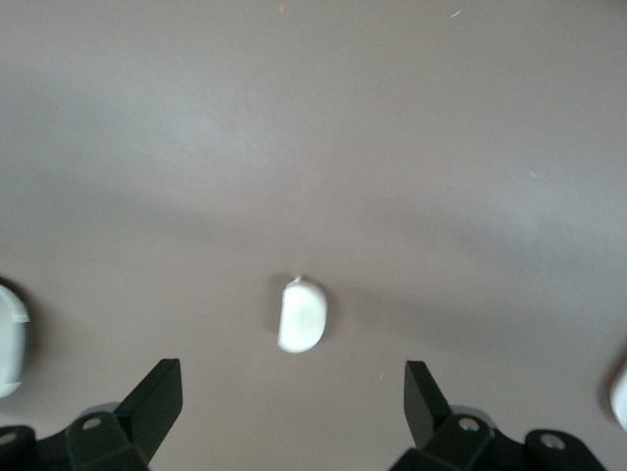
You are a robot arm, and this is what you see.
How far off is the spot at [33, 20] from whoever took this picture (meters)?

0.354 m.

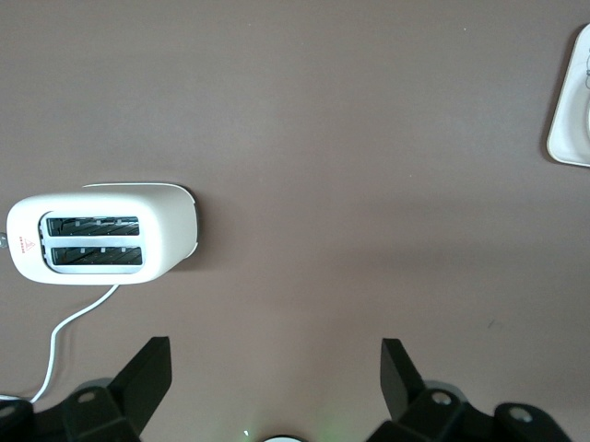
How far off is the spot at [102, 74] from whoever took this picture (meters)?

0.595 m.

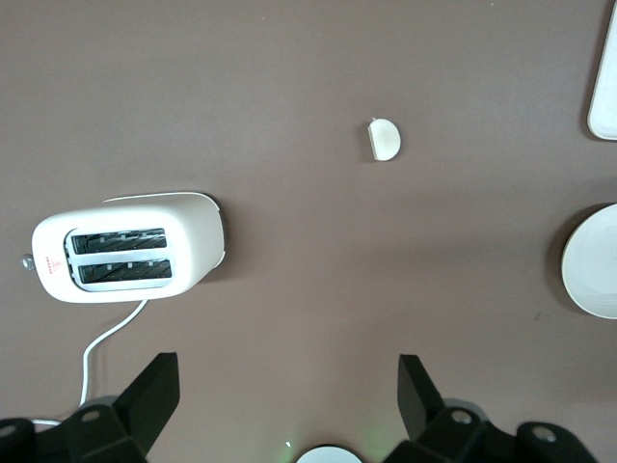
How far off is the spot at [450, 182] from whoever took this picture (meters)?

0.610 m.

